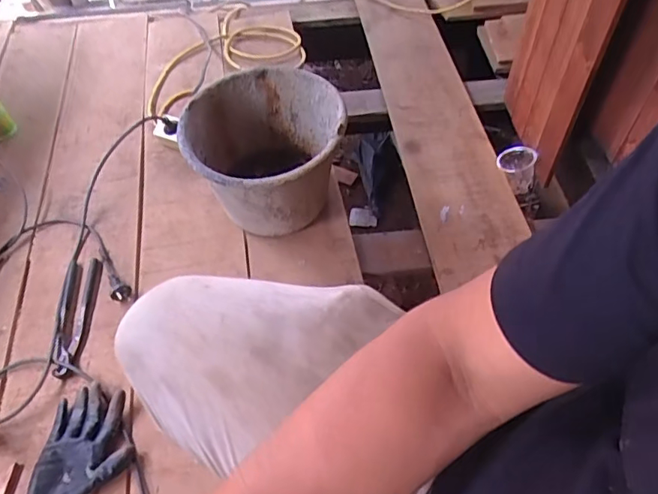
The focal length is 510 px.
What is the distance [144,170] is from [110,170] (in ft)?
0.226

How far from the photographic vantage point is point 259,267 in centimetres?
89.8

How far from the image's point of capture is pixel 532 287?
0.851 feet

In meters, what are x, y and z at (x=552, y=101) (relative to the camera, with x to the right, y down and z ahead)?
(0.369, -0.240, 0.846)

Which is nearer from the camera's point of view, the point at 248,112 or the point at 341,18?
the point at 248,112

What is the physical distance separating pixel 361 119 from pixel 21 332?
2.568 ft

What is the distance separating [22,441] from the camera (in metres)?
0.741

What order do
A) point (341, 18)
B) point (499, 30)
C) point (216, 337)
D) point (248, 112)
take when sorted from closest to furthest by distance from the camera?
1. point (216, 337)
2. point (248, 112)
3. point (499, 30)
4. point (341, 18)

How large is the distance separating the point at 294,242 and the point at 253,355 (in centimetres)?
52.0

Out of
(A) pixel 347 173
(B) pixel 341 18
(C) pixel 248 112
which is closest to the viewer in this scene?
(C) pixel 248 112

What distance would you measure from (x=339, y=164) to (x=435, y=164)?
1.058 meters

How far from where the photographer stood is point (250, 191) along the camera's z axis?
796 millimetres

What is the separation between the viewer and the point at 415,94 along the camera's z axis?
1.170 m

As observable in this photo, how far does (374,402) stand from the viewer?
300mm

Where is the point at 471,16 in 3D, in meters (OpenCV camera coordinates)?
(0.335, -0.540, 1.205)

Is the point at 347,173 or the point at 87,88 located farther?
the point at 347,173

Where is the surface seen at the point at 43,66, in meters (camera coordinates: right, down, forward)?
(-0.739, -0.466, 1.327)

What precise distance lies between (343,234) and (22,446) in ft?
1.941

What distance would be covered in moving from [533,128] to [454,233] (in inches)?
9.49

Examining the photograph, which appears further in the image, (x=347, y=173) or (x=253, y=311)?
(x=347, y=173)

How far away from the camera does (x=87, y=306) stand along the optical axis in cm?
86.6

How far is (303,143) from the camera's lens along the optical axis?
40.08 inches

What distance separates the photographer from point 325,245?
924 millimetres
